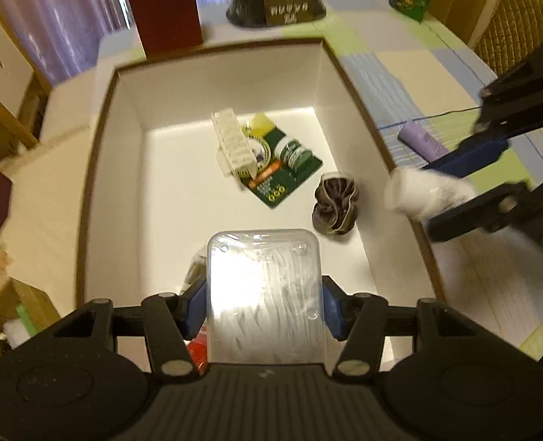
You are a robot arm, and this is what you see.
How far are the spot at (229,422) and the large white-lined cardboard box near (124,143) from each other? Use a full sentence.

A straight line from the spot at (229,422) to the large white-lined cardboard box near (124,143) would be 318 mm long.

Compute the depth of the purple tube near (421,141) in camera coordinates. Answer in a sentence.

The distance from the camera to the purple tube near (421,141) comes out to 350 mm.

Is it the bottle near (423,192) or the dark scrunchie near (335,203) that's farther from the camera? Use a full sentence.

Depth comparison of the bottle near (423,192) and the dark scrunchie near (335,203): the farther is the dark scrunchie.

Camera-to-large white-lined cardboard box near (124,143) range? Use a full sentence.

The estimated depth of the large white-lined cardboard box near (124,143) from the camera is 296 mm.

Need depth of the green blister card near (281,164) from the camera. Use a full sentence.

The depth of the green blister card near (281,164) is 352 mm.

